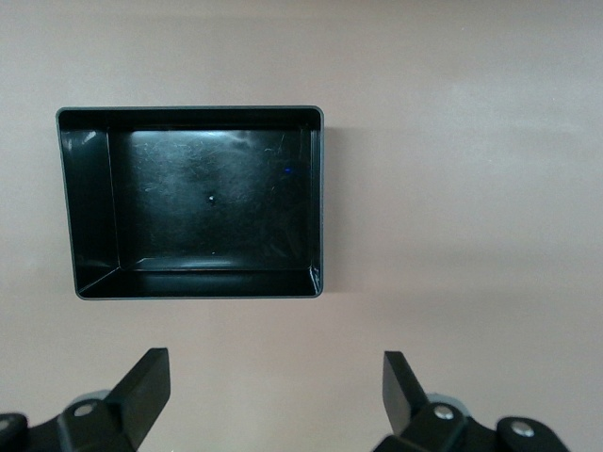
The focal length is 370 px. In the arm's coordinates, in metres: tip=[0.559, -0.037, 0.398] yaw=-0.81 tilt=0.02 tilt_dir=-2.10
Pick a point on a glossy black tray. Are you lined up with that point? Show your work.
Glossy black tray: pixel (195, 201)
Spot straight below the gripper: (293, 232)
Gap right in the image ≈ -0.146 m
Gap up in the image ≈ 0.048 m
Image right, in the arm's axes = (cos(yaw), sin(yaw)) = (cos(-0.81), sin(-0.81)) = (0.689, -0.724)
Image up, in the arm's axes = (-sin(yaw), cos(yaw)) = (0.724, 0.689)
Move = gap right · image right + gap up · image up = -0.146 · (0.689, -0.724) + 0.048 · (0.724, 0.689) = (-0.066, 0.139) m
New position = tip + move = (0.559, -0.037) + (-0.066, 0.139) = (0.493, 0.102) m
Distance to move = √((-0.066)² + 0.139²) = 0.154 m
Lined up (within 0.02 m)? 0.154 ≥ 0.02, so no
